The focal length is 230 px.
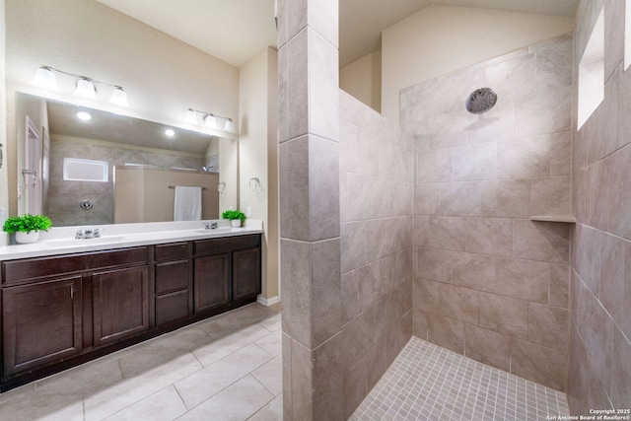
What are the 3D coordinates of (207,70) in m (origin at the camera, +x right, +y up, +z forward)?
(-1.35, 1.75, 2.88)

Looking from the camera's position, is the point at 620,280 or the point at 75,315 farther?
the point at 75,315

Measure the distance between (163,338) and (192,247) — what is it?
0.82 m

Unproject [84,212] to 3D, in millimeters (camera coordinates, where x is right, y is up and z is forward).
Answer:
(-2122, -18, 2117)

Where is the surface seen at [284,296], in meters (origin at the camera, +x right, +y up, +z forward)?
(-0.14, -0.38, 1.03)

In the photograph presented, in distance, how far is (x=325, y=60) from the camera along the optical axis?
958mm

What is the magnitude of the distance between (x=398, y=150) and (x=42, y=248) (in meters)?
2.63

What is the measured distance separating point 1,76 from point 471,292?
3.92 meters

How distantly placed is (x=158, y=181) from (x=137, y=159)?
289mm

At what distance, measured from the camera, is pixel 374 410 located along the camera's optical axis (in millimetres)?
1379

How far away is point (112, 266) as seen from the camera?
180cm

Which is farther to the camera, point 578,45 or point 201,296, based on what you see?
point 201,296

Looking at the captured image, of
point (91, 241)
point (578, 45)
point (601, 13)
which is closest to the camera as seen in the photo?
point (601, 13)

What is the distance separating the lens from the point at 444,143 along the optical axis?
1.93 meters

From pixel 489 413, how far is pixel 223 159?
11.1 feet

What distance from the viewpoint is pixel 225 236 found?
2533 mm

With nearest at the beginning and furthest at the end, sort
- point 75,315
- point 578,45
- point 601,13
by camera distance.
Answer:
point 601,13 < point 578,45 < point 75,315

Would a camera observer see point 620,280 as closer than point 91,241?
Yes

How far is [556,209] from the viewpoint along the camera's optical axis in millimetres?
1515

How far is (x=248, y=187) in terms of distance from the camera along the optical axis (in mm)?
3041

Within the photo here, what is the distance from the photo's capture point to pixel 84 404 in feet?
4.53

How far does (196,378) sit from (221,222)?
5.93ft

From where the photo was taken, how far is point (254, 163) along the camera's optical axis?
295cm
